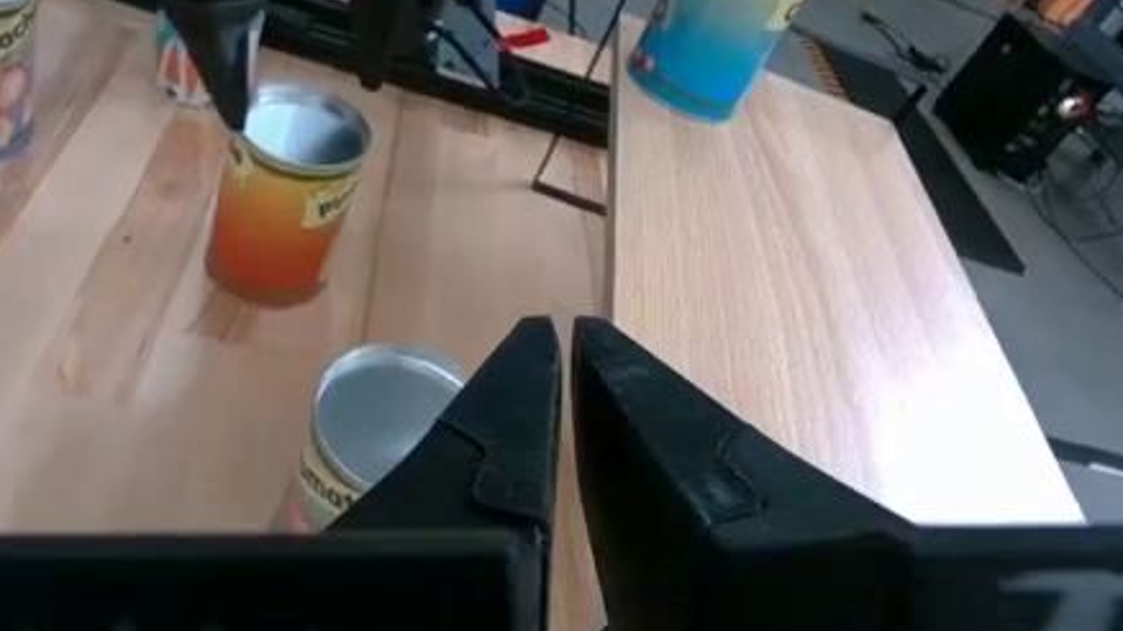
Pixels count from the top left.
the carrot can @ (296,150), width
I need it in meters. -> about 0.059 meters
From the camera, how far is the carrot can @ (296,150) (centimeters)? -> about 39.3 centimeters
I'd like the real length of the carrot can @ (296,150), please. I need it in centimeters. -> about 11.3 centimeters
